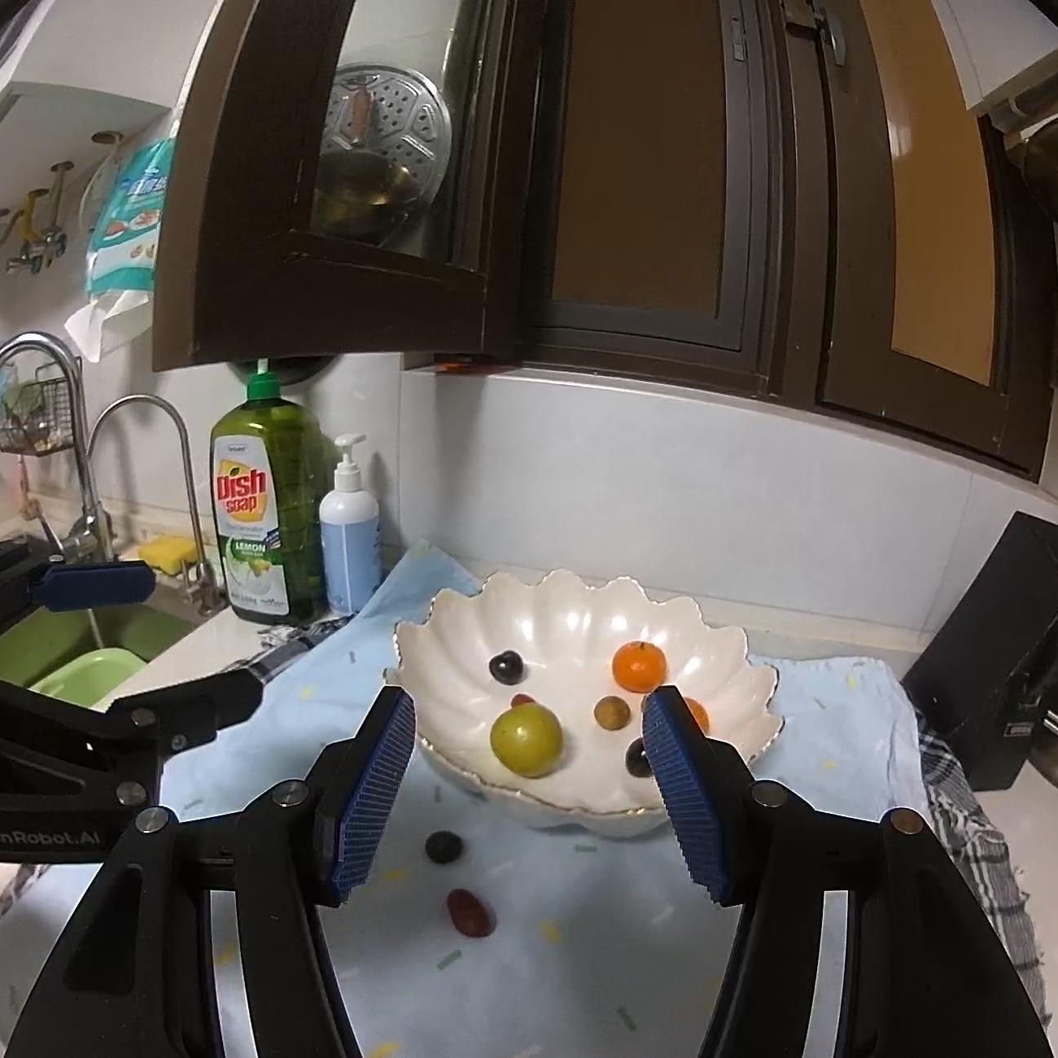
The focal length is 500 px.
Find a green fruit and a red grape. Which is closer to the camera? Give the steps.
Green fruit: at (526, 739), depth: about 29.9 cm
Red grape: at (469, 911), depth: about 21.4 cm
Depths: 21.4 < 29.9
Answer: red grape
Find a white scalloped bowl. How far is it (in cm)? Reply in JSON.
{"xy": [439, 651], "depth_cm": 39.3}
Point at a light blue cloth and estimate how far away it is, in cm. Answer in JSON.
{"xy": [563, 935], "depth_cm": 21.1}
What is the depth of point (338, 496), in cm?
44.9
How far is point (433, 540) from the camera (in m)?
0.516
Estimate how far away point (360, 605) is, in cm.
48.4
